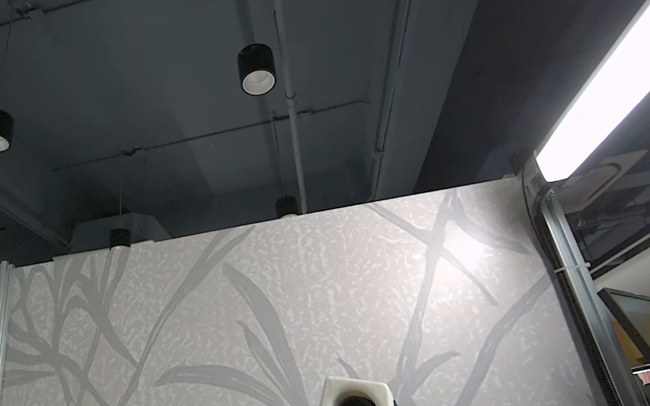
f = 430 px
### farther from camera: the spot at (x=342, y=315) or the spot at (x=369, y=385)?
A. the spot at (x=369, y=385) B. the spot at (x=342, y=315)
B

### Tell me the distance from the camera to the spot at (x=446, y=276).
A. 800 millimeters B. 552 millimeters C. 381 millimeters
A

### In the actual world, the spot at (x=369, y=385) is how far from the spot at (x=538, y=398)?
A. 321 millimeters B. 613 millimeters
B

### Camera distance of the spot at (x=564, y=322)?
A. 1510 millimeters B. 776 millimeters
B

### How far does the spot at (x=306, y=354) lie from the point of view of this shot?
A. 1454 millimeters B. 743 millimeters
B

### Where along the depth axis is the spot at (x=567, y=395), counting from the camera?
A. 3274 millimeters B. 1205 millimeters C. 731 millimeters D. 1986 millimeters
C

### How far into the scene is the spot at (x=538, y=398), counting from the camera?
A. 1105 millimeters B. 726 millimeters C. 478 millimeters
B

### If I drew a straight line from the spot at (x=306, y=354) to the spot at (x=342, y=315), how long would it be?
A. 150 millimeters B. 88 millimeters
B

